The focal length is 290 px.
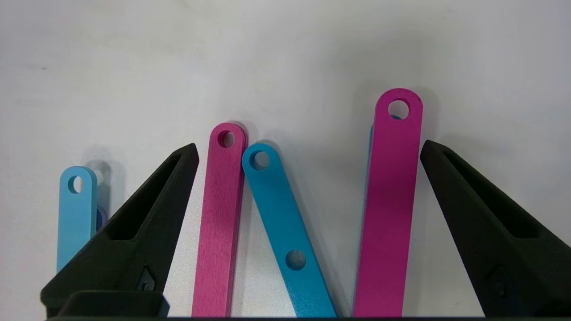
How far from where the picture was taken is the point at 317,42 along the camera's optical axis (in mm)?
148

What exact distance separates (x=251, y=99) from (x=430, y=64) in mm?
90

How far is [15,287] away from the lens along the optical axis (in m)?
0.17

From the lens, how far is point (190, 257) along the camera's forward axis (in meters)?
0.15

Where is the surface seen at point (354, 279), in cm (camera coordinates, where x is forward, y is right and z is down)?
(13.8, 3.2, 5.5)

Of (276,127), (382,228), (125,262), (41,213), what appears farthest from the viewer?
(41,213)

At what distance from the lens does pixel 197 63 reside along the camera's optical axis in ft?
0.52

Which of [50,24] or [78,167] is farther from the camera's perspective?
[50,24]

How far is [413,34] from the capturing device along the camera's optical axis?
0.14 m

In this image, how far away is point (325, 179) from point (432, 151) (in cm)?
5.0

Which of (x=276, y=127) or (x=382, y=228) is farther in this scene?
(x=276, y=127)

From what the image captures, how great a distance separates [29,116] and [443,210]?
0.756 feet

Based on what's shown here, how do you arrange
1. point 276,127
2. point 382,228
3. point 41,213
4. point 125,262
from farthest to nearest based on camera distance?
point 41,213 → point 276,127 → point 382,228 → point 125,262

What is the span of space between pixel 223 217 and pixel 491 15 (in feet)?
0.53

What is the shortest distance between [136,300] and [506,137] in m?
0.15

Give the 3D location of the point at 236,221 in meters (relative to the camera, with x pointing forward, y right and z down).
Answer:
(0.146, -0.025, 0.029)

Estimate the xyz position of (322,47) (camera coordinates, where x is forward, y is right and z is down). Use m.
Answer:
(0.147, 0.018, -0.060)

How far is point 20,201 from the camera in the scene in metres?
0.17

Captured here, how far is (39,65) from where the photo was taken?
0.18 m

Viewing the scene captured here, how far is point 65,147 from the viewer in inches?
6.67

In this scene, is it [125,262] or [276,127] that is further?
[276,127]

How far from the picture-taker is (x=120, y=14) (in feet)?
0.55

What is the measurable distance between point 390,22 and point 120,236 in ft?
0.48
